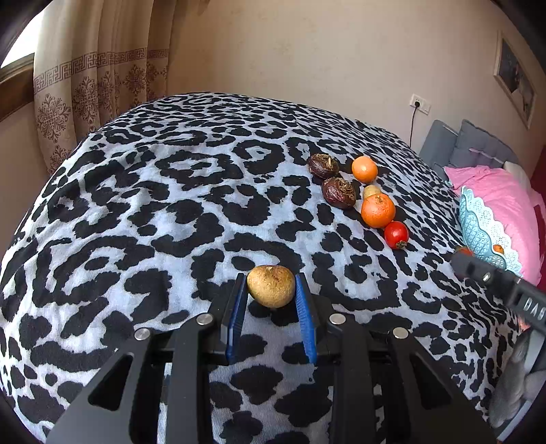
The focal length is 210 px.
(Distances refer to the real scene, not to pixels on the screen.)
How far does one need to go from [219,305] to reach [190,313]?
38 millimetres

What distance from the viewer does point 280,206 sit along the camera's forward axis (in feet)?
0.670

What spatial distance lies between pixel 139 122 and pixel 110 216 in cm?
21.3

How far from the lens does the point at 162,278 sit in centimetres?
12.6

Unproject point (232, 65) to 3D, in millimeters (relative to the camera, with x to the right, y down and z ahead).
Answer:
(-204, -852, 871)

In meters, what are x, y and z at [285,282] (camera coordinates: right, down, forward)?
(0.008, 0.031, 0.111)

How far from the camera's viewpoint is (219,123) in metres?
0.306

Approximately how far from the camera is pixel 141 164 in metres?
0.199

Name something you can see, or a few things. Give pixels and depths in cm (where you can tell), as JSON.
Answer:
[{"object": "tan-brown round fruit", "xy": [271, 286], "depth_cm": 10.8}, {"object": "small tan fruit", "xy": [371, 190]}, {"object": "wall socket", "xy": [424, 103], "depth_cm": 92.5}, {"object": "curtain", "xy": [96, 85]}, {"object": "leopard-print bedspread", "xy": [154, 212], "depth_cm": 16.5}]

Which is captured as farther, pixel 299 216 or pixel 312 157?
pixel 312 157

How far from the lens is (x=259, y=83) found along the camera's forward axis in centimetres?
94.8

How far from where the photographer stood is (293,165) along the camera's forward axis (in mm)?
262

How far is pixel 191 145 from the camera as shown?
23.6cm

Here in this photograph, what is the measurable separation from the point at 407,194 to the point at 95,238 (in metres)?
0.404

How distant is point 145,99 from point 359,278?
0.979 m

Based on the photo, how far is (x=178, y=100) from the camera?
0.374 m

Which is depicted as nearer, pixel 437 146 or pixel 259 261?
pixel 259 261

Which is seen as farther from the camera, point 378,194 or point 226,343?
point 378,194
